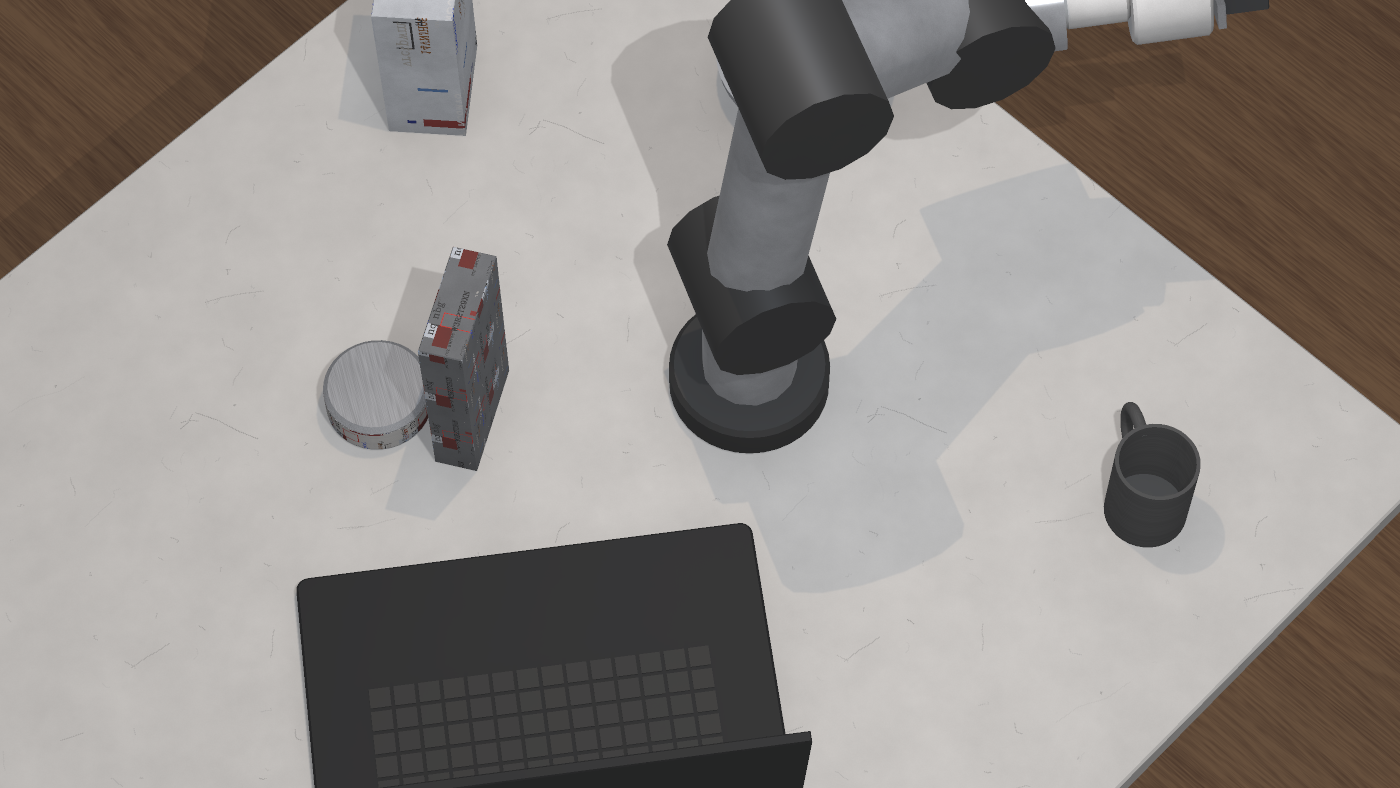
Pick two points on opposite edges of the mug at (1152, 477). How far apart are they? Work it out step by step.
Real size ≈ 10.0 cm
Edges: (1140, 546), (1163, 425)
Size in pixels = √((1163 - 1140)² + (546 - 425)²) = 123 px
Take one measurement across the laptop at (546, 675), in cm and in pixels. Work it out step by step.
Real size ≈ 35.9 cm
Edges: (306, 698), (772, 655)
Size in pixels = √((772 - 306)² + (698 - 655)²) = 468 px
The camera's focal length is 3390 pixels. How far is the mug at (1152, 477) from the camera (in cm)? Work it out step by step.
Distance from the camera = focal length · real size / size in pixels = 3390 · 10.0 / 123 = 275.6 cm
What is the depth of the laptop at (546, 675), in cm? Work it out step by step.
Distance from the camera = focal length · real size / size in pixels = 3390 · 35.9 / 468 = 260.0 cm
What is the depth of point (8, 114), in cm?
395.1
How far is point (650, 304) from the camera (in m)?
2.771
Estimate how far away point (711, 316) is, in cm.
254.9
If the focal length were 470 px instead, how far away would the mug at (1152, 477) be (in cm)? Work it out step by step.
Distance from the camera = focal length · real size / size in pixels = 470 · 10.0 / 123 = 38.2 cm
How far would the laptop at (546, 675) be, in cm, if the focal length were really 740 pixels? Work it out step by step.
Distance from the camera = focal length · real size / size in pixels = 740 · 35.9 / 468 = 56.8 cm
